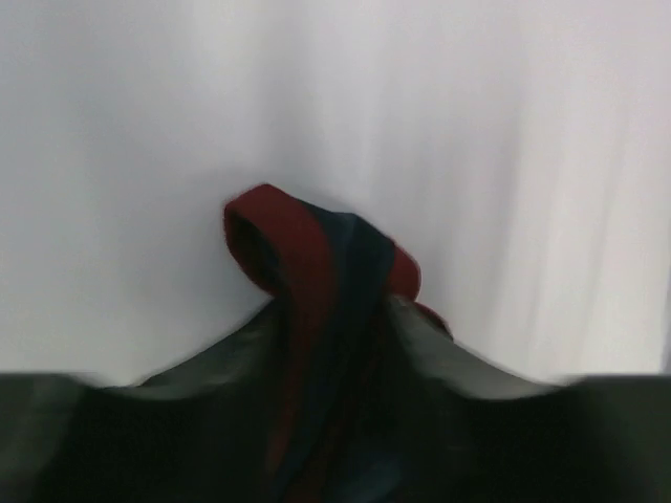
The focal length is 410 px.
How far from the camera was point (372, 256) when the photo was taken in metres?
0.157

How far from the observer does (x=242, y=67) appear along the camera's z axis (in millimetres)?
128

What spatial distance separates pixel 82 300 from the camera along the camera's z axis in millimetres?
118

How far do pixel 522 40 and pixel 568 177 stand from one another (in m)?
0.082

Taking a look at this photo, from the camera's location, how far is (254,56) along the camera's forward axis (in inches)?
5.08

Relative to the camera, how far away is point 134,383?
5.11 inches

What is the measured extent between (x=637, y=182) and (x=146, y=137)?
298 millimetres

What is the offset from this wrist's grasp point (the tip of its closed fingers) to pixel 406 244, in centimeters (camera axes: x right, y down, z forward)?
(3.2, -2.1, 2.7)

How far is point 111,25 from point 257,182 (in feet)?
0.189

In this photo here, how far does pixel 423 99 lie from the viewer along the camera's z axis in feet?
0.544

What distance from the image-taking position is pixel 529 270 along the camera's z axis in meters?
0.226

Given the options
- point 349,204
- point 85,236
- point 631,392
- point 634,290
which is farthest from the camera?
point 634,290

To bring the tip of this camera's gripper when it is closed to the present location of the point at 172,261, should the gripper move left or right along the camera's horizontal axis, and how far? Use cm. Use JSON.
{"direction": "left", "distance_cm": 4.9}

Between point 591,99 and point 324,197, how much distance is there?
6.93 inches

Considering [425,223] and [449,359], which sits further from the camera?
[425,223]

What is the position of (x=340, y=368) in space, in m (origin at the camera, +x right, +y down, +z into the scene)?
(0.002, 0.043, 0.152)

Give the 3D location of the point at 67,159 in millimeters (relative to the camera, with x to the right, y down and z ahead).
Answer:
(-72, -25, 110)

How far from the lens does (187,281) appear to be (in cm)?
13.2

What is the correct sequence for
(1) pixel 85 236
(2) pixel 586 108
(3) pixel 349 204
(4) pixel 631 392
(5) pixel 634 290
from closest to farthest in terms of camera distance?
(4) pixel 631 392 < (1) pixel 85 236 < (3) pixel 349 204 < (2) pixel 586 108 < (5) pixel 634 290

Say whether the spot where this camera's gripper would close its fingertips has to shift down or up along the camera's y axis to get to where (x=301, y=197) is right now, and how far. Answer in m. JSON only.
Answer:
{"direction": "up", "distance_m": 0.037}

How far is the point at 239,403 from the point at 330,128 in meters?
0.105

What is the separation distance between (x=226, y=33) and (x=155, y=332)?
3.75 inches

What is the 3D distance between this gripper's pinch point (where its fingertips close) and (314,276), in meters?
0.011

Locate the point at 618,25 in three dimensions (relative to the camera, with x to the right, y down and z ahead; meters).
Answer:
(0.156, -0.125, 0.224)

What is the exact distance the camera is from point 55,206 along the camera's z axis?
11.0 cm

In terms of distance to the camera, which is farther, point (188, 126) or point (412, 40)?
point (412, 40)

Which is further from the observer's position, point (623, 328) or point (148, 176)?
point (623, 328)
